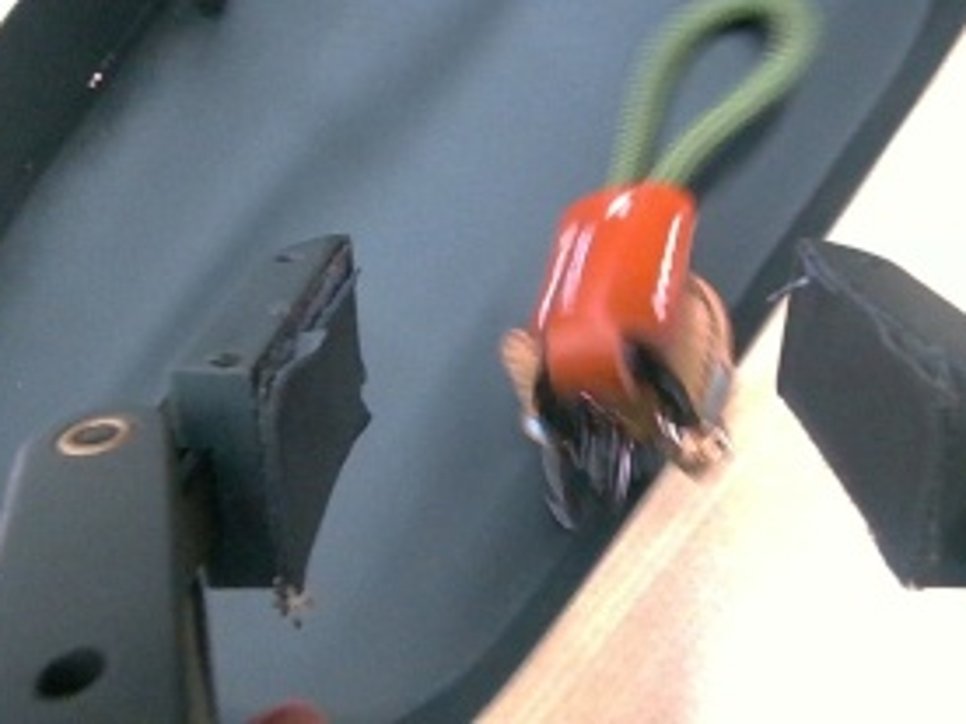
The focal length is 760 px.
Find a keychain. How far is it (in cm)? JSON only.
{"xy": [621, 365], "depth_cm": 12.2}
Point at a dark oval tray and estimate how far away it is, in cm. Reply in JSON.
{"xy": [155, 138], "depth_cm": 17.7}
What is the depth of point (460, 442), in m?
0.172
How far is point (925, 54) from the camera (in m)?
0.171
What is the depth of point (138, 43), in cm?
17.8
